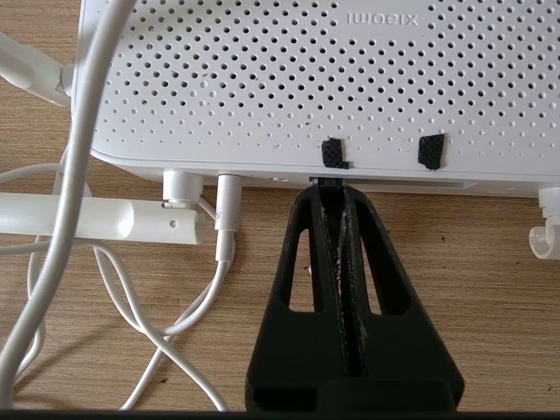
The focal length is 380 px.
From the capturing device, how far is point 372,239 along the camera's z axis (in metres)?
0.11

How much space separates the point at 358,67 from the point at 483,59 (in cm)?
3.9

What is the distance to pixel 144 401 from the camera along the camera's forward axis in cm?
14.9

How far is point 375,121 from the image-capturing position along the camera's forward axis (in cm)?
11.7

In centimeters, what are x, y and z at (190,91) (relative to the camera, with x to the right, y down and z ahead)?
(-2.9, -3.8, 12.4)

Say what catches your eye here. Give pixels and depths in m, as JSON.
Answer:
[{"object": "router", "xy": [367, 87], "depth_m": 0.117}]

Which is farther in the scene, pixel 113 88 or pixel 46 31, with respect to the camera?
pixel 46 31

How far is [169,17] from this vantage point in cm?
12.5

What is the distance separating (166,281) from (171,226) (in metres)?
0.03

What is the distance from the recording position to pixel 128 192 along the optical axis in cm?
15.9

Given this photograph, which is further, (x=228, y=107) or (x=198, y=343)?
(x=198, y=343)

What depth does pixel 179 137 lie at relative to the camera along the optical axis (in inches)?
4.86

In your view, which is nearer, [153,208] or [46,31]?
[153,208]

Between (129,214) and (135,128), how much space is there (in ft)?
0.10

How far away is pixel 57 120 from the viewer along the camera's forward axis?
0.541ft

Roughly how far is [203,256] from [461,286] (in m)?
0.10

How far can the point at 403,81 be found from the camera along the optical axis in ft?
0.38

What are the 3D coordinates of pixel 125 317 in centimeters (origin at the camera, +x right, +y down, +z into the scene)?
(-6.0, 4.2, 14.9)
